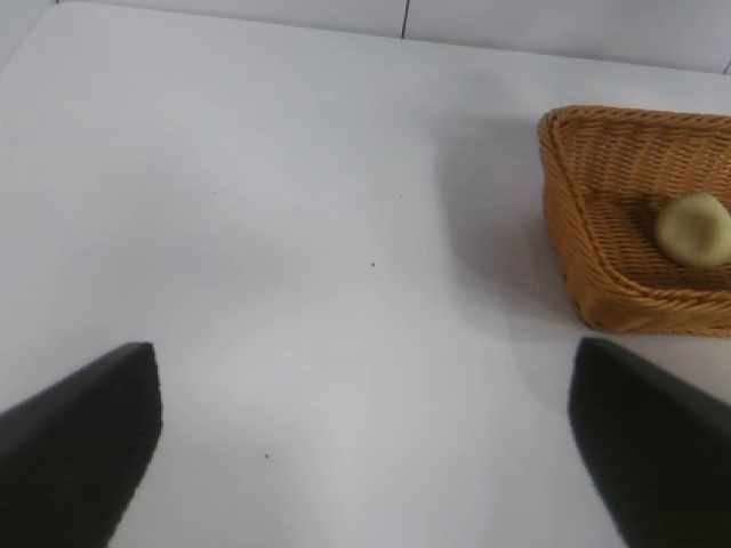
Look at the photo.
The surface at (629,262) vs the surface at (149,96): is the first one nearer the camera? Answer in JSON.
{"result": true}
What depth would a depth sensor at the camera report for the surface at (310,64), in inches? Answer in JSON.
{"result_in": 24.6}
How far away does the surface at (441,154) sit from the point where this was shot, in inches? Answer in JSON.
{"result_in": 21.9}
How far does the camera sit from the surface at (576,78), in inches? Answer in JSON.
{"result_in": 25.9}
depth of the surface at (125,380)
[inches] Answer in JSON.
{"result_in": 4.2}
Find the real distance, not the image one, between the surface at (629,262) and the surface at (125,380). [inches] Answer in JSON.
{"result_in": 17.5}
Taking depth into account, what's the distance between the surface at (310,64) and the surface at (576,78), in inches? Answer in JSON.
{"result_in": 11.6}
